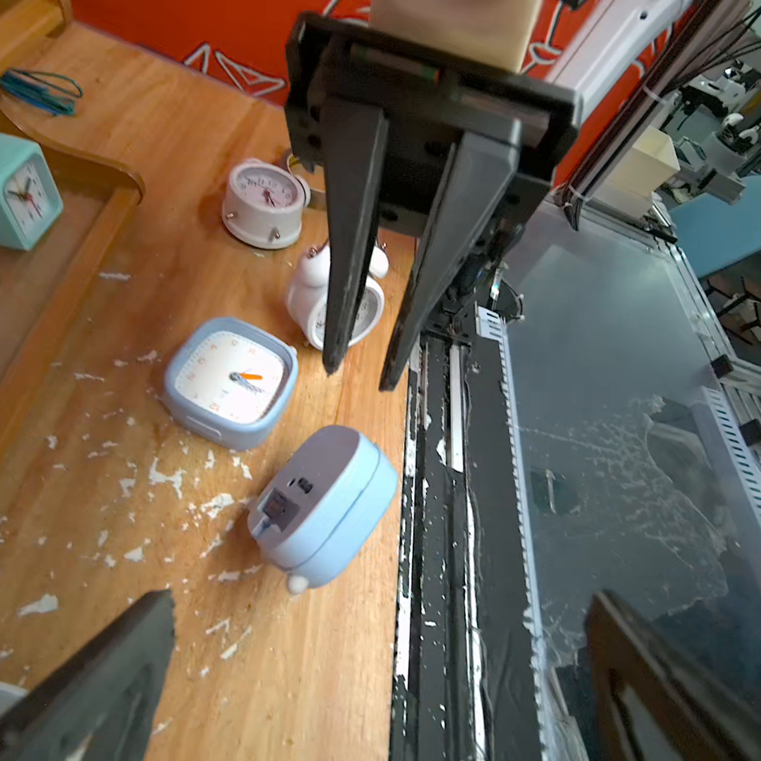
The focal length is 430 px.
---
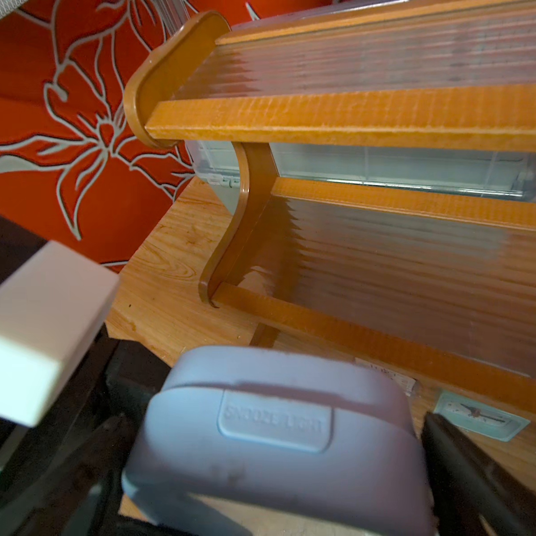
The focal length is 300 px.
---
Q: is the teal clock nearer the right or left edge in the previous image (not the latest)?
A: Left
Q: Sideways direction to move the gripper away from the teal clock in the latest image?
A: Left
